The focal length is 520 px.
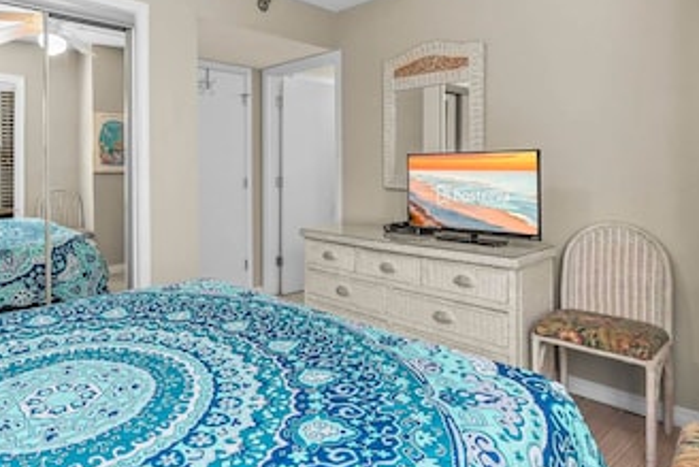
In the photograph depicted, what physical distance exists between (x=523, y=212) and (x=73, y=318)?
7.27 ft

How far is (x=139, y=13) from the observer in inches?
110

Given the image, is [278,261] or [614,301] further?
[278,261]

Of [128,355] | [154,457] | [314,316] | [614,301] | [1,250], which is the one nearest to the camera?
[154,457]

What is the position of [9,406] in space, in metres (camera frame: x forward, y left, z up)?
(0.92, 0.67, -0.34)

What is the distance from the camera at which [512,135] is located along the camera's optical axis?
10.5 feet

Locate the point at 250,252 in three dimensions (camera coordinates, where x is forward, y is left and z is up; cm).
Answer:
(470, 96, -18)

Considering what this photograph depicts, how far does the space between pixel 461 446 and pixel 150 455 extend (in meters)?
0.53

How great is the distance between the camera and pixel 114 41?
9.05 feet

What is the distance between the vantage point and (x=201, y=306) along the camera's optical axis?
1.67m

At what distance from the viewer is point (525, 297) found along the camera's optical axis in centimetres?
269

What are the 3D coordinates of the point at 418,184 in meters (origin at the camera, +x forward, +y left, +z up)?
(3.22, -0.38, 0.30)

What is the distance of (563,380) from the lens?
3009mm

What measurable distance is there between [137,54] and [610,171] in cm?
264

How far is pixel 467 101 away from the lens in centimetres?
332

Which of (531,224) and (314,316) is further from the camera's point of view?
(531,224)

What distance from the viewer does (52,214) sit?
8.42 feet

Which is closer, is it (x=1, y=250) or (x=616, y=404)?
(x=1, y=250)

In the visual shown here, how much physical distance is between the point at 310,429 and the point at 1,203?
226 cm

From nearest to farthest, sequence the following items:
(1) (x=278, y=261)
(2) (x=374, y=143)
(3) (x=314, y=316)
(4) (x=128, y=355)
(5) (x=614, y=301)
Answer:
(4) (x=128, y=355) → (3) (x=314, y=316) → (5) (x=614, y=301) → (2) (x=374, y=143) → (1) (x=278, y=261)

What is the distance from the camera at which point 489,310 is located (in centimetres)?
268

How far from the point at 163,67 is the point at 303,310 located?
2.00 meters

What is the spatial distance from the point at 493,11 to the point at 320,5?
1324mm
